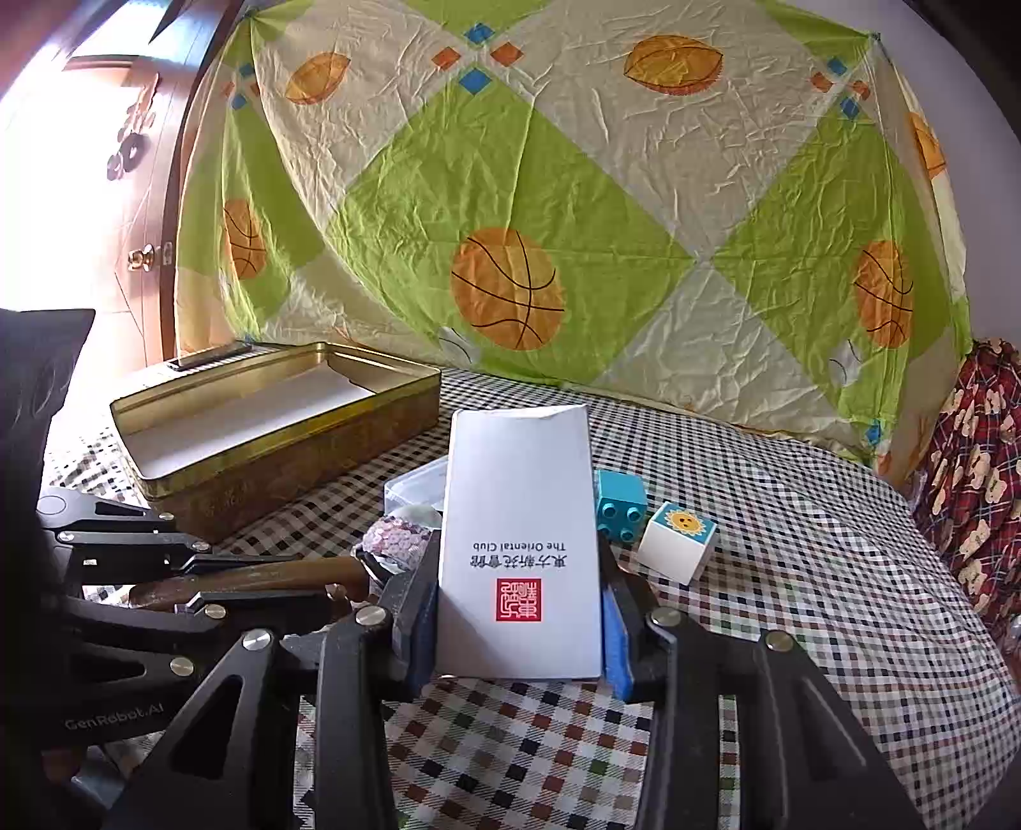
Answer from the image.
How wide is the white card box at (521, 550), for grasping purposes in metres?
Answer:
0.039 m
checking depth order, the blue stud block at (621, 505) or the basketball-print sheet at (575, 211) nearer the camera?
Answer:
the blue stud block
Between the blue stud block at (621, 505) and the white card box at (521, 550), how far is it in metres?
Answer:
0.155 m
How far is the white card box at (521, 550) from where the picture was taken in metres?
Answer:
0.095 m
